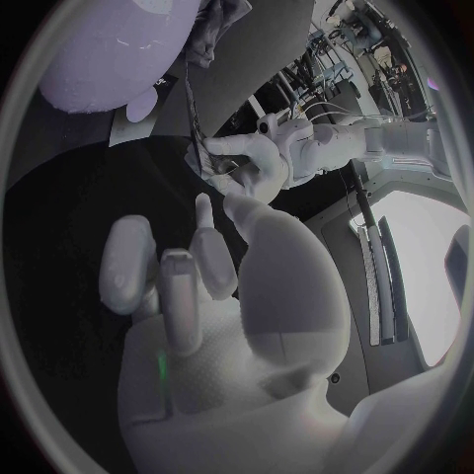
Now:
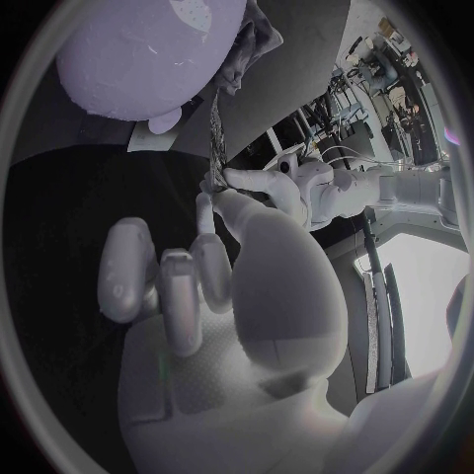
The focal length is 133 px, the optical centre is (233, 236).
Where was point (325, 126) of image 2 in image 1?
[308, 88]
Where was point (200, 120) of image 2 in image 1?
[177, 100]
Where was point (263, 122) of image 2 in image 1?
[242, 91]
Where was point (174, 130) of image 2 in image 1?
[152, 115]
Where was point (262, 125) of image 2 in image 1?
[242, 94]
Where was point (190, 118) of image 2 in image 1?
[166, 99]
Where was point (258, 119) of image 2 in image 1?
[236, 88]
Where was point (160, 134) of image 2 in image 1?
[139, 122]
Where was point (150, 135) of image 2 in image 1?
[129, 125]
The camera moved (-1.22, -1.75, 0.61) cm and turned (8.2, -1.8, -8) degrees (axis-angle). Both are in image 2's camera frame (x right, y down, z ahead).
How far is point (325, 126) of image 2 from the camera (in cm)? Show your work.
Match in image 1: (308, 88)
Lens distortion: too large to triangulate
Depth ≈ 52.7 cm
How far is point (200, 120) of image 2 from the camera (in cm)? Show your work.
Match in image 1: (177, 100)
Lens distortion: too large to triangulate
Depth ≈ 31.0 cm
